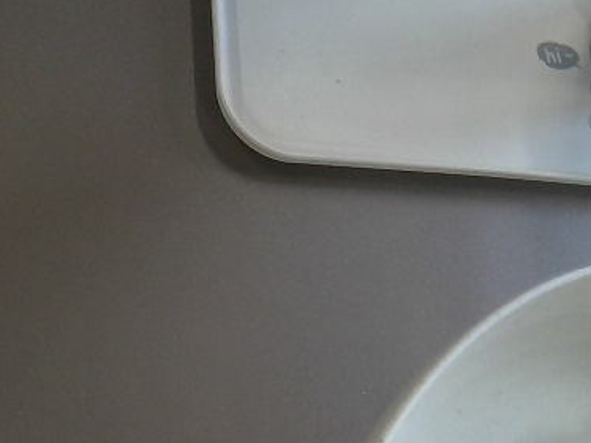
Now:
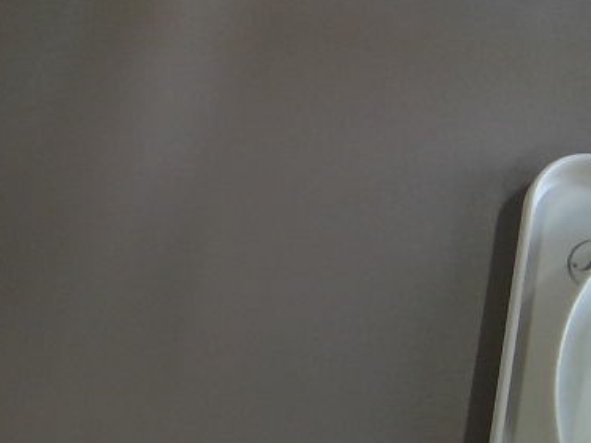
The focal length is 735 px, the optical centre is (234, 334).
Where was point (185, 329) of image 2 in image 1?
out of view
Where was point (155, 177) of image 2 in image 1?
out of view
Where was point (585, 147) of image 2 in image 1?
out of view
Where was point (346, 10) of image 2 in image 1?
out of view
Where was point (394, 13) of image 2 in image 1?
out of view
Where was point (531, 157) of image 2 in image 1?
out of view
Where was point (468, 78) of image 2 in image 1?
out of view
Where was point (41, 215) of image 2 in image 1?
out of view
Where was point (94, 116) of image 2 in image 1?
out of view
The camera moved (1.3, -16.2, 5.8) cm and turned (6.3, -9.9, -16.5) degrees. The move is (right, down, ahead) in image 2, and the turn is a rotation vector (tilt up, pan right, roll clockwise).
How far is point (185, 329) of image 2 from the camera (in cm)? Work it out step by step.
Match in image 1: out of view, so can't triangulate
Depth ≈ 32.1 cm
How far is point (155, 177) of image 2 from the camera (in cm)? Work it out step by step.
Match in image 1: out of view, so can't triangulate
Depth ≈ 33.7 cm
